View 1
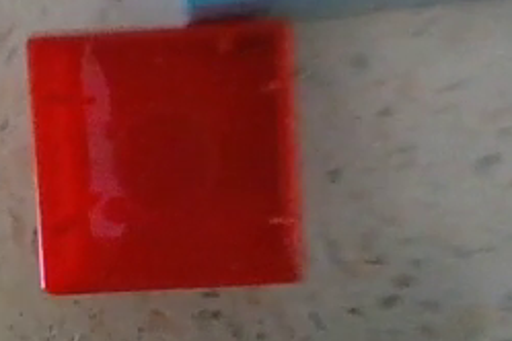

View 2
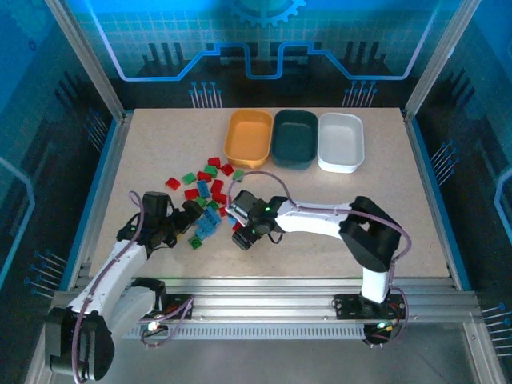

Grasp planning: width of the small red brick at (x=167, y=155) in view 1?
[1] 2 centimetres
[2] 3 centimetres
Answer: 2
